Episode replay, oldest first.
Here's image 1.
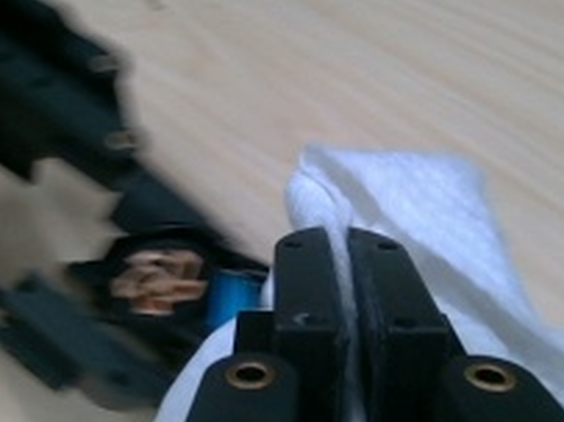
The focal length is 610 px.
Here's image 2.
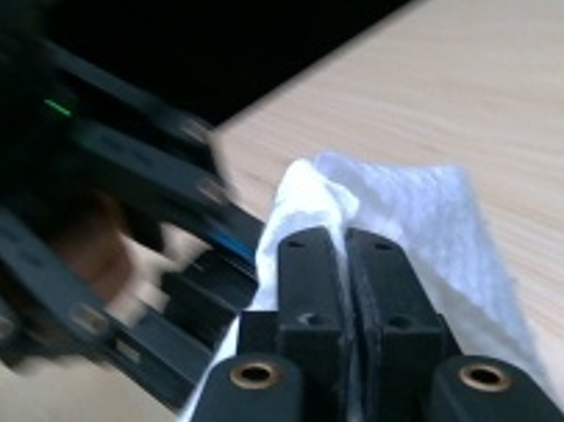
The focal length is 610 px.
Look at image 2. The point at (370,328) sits eight centimetres from the camera.
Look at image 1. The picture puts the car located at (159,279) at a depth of thirteen centimetres.
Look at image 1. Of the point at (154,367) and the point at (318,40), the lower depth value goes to the point at (154,367).
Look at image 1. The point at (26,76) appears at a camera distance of fourteen centimetres.
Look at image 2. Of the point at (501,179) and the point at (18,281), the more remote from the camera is the point at (501,179).
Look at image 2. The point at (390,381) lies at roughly eight centimetres from the camera.
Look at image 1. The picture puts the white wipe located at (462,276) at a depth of twelve centimetres.
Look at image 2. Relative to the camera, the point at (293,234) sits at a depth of eleven centimetres.
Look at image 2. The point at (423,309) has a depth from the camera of eight centimetres.
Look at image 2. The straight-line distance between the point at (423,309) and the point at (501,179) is twenty-eight centimetres.
